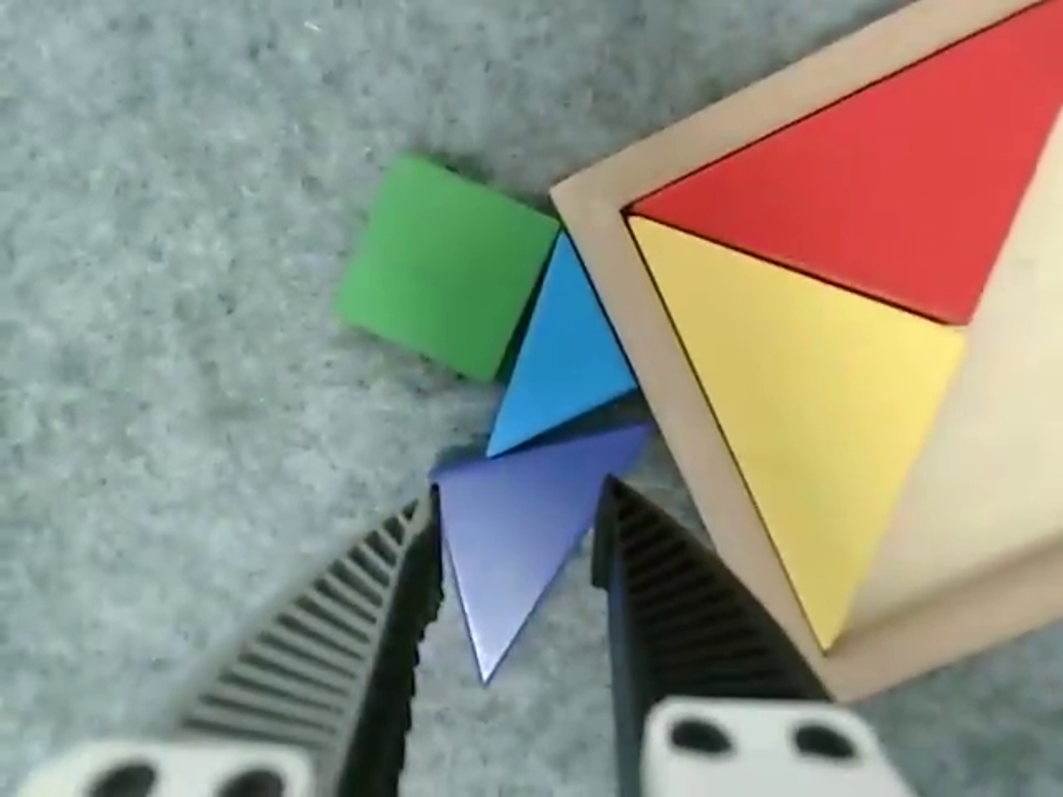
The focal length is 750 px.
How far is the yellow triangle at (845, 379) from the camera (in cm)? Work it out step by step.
Actual size ~ 4.8 cm
Endpoints: (724, 435), (954, 330)
Apparent size = sqrt((954 - 724)**2 + (435 - 330)**2) = 253 px
Distance = focal length * actual size / apparent size = 750 * 4.8 / 253 = 14.2 cm
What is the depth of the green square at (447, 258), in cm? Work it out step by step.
Actual size ~ 3.5 cm
Endpoints: (409, 347), (480, 185)
Apparent size = sqrt((480 - 409)**2 + (347 - 185)**2) = 177 px
Distance = focal length * actual size / apparent size = 750 * 3.5 / 177 = 14.8 cm
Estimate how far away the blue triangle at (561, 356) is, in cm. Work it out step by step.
Actual size ~ 2.4 cm
Endpoints: (521, 342), (634, 381)
Apparent size = sqrt((634 - 521)**2 + (381 - 342)**2) = 120 px
Distance = focal length * actual size / apparent size = 750 * 2.4 / 120 = 15.0 cm
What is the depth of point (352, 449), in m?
0.164
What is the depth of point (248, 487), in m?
0.166
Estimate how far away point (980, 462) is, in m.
0.155
